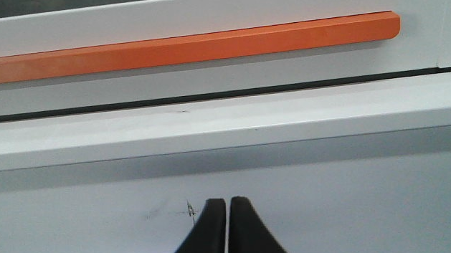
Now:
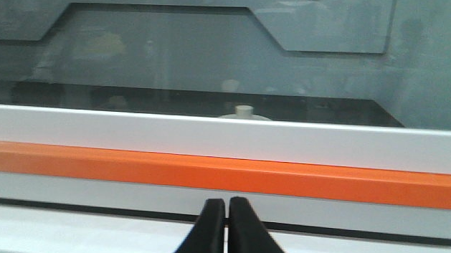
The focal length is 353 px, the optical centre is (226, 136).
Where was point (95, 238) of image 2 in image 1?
[46, 135]
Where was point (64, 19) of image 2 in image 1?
out of view
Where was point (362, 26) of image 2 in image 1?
out of view
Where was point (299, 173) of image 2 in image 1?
[218, 38]
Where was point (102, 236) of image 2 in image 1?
[52, 132]
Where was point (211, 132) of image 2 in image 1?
[132, 16]
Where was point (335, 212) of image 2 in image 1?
[258, 71]
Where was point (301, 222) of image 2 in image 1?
[232, 88]
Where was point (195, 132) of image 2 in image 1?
[116, 19]
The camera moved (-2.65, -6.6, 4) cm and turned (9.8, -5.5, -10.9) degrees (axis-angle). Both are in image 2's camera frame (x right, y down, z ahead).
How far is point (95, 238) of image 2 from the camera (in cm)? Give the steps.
Same point in image 1: (46, 135)
Lens distortion: small
Corrected for the turn = (46, 135) rotated by (-9.8, 5.5, 10.9) degrees = (83, 164)
Disparity in y = 164 - 238 = -74 px
Pixels from centre = 164 - 136 = 28 px
Depth = (focal length * move down - pixels from centre * move ahead) / disparity = (353 * (-6.6) - 28 * 4) / (-74) = (-2329.8 - 112) / (-74) = -2441.8 / (-74) = 33.0 cm
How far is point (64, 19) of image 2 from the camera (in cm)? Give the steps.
Same point in image 1: out of view, so can't triangulate
Estimated depth: about 94.9 cm
